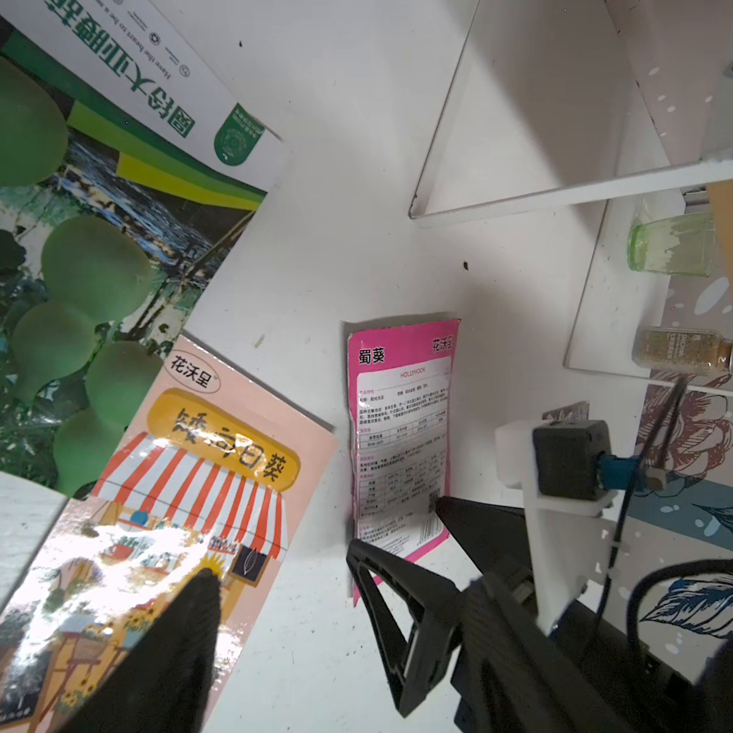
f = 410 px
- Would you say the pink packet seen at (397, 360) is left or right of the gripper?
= right
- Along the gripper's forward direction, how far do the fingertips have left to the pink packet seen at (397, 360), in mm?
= 188
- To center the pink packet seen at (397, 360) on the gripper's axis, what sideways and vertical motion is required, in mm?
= 37 to the right and 40 down
